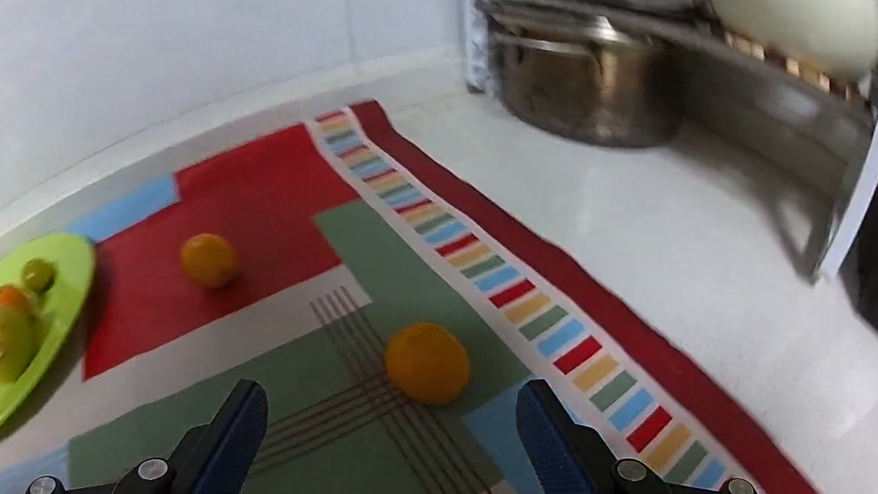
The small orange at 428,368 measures 1.4 inches across.
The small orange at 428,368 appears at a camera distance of 6.2 inches.
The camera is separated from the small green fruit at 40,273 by 9.4 inches.
